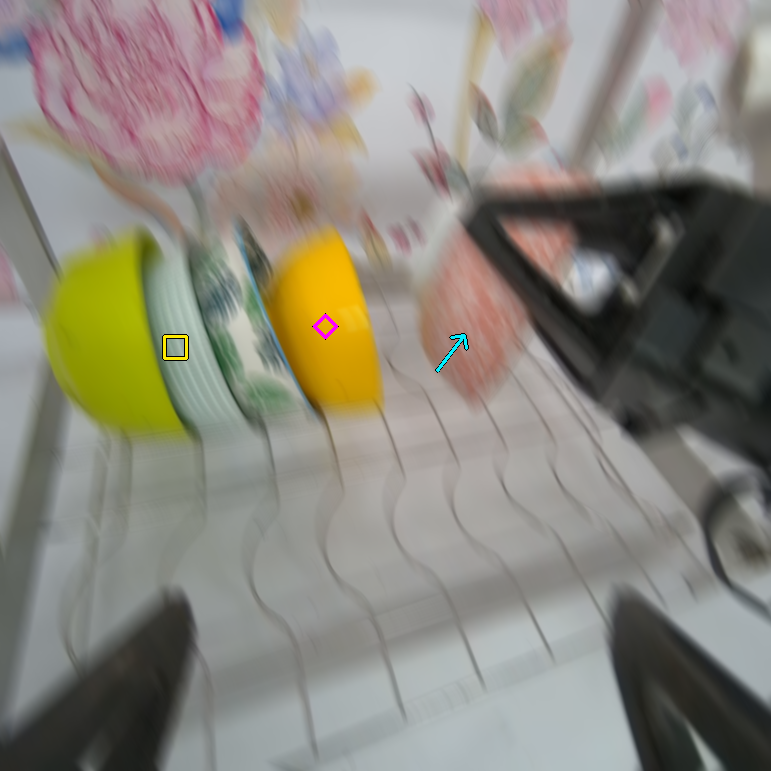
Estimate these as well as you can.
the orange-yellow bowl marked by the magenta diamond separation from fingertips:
17 cm
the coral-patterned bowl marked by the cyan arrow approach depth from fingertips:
11 cm
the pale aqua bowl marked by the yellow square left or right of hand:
left
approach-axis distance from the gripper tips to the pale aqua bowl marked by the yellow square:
13 cm
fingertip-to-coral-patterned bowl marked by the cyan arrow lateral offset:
right: 3 cm
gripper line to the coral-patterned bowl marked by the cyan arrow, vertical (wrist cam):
up: 2 cm
